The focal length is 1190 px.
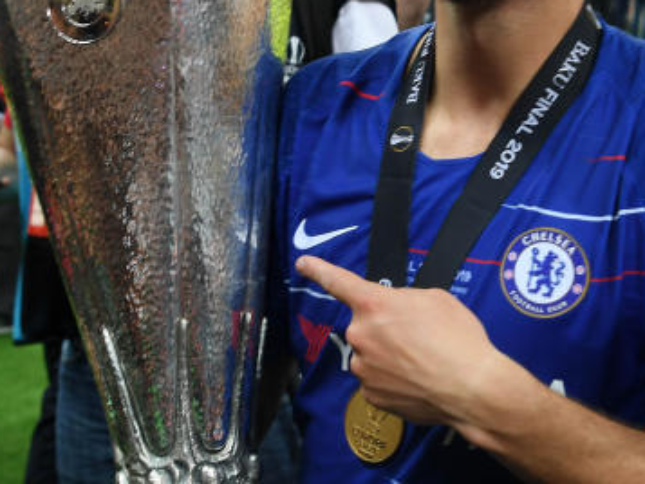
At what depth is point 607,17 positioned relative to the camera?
677 inches

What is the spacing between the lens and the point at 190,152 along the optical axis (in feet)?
3.84

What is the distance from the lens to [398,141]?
131cm

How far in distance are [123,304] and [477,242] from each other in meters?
0.36

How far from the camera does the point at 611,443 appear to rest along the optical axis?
105 cm

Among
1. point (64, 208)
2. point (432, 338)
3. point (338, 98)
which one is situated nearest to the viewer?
point (432, 338)

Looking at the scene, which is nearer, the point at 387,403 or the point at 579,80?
the point at 387,403

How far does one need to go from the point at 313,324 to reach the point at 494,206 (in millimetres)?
253

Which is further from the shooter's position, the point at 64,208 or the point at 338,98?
the point at 338,98

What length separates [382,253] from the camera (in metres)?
1.27

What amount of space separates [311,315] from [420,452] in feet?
0.67

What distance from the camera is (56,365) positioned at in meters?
2.92

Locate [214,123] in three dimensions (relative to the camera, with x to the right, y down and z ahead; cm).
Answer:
(-11, -12, 118)

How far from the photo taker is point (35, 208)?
2.46 meters

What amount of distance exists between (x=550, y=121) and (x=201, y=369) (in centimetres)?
44

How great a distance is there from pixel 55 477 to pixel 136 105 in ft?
6.29

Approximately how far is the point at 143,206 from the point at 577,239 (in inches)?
16.9

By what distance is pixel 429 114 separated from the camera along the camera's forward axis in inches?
54.4

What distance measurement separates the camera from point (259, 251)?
125 centimetres

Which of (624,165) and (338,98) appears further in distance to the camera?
(338,98)

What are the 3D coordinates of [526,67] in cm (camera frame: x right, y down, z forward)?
(23, -20, 132)

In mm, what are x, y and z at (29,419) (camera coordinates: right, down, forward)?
(-1162, 710, 4892)

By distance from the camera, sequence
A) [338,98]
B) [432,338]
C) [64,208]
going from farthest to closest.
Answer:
[338,98] > [64,208] > [432,338]
